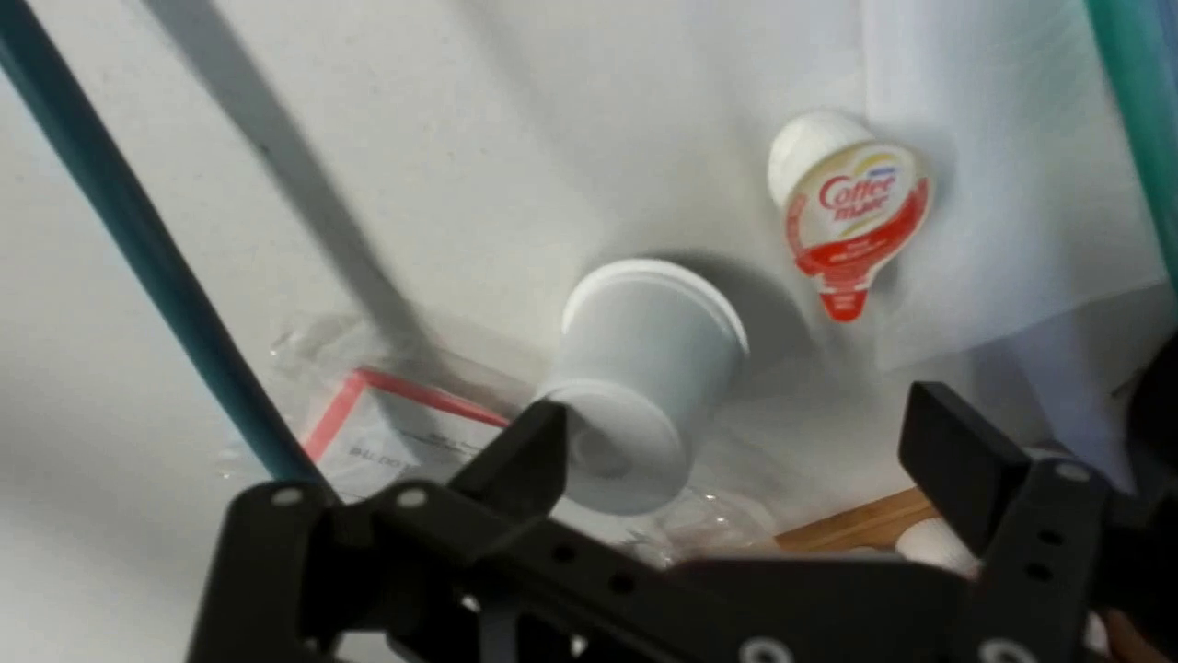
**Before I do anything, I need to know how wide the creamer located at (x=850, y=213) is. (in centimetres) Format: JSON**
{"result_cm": 3.7}

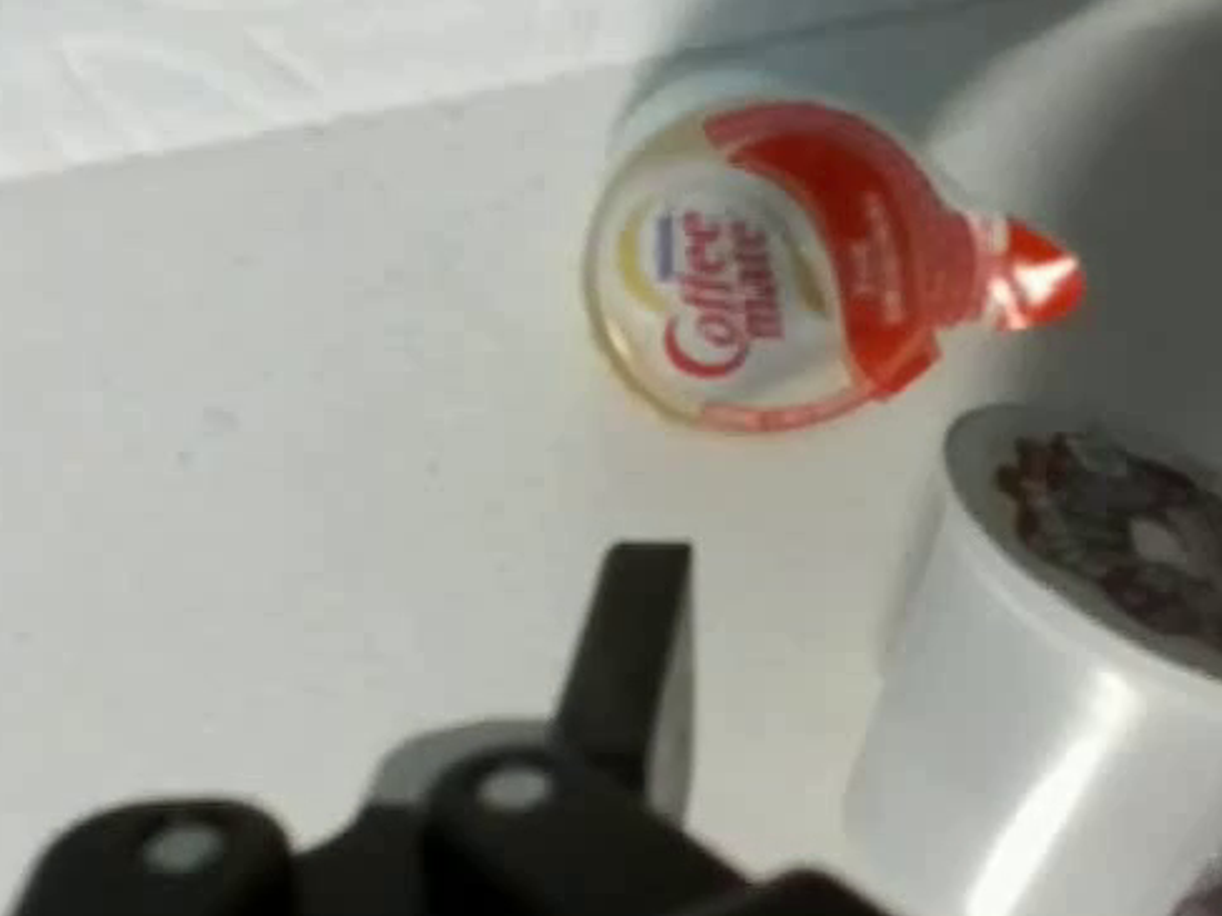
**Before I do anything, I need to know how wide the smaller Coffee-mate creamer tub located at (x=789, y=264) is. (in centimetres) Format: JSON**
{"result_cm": 3.4}

